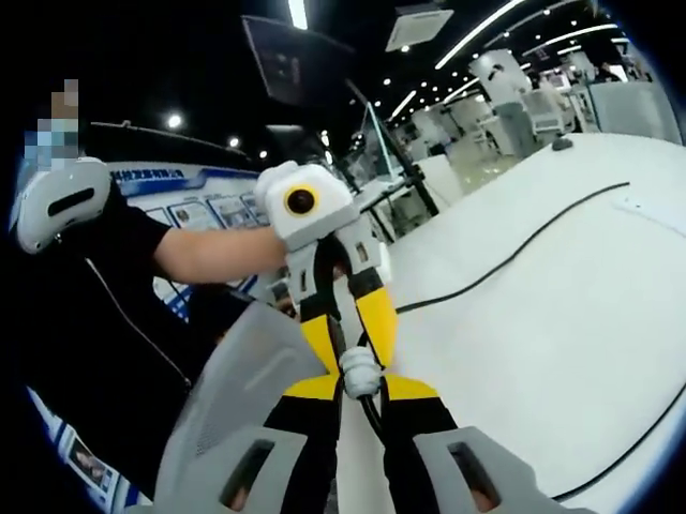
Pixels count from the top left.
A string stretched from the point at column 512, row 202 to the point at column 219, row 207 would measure 314.9 cm.
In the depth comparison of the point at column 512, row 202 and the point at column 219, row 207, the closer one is the point at column 512, row 202.
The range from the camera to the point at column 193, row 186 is 227.0 cm.
